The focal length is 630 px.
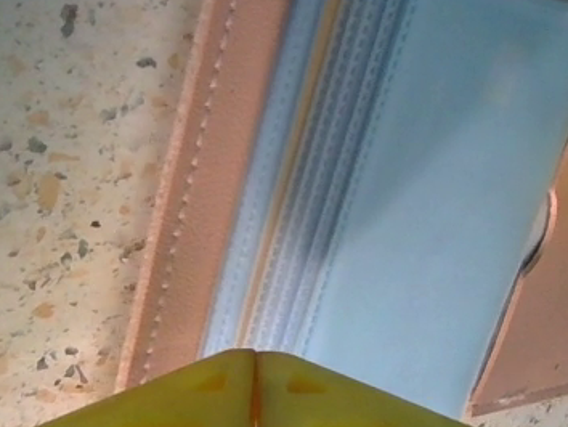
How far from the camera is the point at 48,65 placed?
0.080 metres

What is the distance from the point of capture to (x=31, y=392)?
0.101 metres

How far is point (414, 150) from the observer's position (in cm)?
10.0

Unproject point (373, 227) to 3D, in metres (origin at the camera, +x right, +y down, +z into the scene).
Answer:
(0.014, 0.002, 0.101)

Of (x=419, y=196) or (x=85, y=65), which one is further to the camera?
(x=419, y=196)

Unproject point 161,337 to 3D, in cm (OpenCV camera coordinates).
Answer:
(-2.1, 2.1, 10.8)

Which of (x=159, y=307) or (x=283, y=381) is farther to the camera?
(x=159, y=307)

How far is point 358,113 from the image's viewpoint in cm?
9.5

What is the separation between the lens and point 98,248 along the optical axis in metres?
0.096

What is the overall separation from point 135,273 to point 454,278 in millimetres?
57

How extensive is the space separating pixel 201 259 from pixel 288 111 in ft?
0.094

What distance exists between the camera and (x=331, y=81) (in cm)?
9.5

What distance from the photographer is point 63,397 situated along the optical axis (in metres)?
0.105

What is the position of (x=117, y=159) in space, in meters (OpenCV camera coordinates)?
(-0.025, -0.008, 0.092)

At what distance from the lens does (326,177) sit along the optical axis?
0.097m

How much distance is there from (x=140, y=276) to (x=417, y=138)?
50 millimetres

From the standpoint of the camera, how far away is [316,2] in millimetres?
94

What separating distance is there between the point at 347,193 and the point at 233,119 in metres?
0.021
